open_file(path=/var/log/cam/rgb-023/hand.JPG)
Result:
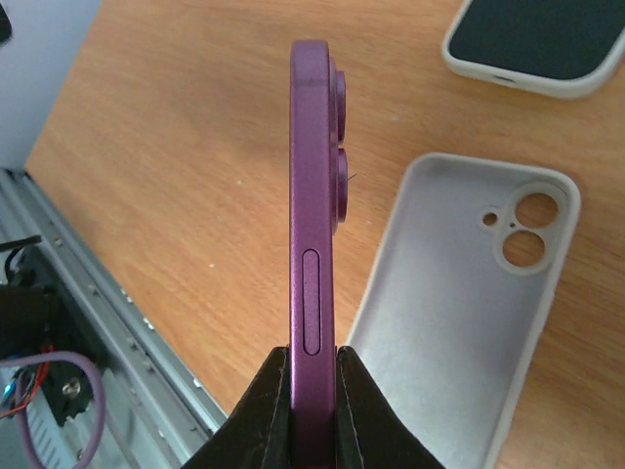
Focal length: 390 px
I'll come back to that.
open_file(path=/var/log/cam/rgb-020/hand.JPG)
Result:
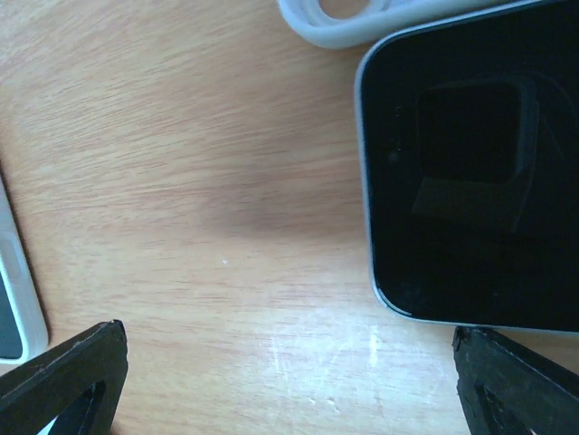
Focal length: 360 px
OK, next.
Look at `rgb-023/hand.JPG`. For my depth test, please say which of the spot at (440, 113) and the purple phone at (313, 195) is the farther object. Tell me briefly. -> That would be the spot at (440, 113).
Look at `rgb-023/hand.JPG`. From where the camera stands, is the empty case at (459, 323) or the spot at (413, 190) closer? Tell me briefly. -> The closer one is the empty case at (459, 323).
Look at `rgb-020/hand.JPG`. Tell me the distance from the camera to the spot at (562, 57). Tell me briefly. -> I'd say 7.2 cm.
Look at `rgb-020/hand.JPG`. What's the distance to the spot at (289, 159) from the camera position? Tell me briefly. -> The spot at (289, 159) sits about 10.9 cm away.
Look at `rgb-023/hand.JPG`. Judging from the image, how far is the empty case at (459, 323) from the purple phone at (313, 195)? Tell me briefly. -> Close to 13.0 cm.
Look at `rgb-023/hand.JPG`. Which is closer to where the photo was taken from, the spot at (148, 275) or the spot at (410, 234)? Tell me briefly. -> The spot at (410, 234) is the nearer one.
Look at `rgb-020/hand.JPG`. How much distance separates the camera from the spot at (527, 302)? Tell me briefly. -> Approximately 8.3 cm.
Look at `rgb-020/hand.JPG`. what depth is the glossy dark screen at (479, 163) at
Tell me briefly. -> I'd estimate 8.4 cm.
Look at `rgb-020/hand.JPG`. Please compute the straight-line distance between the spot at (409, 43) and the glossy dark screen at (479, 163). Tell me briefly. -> Just about 3.3 cm.
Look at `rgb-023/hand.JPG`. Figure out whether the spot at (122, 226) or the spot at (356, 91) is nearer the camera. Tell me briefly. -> Should be the spot at (356, 91).
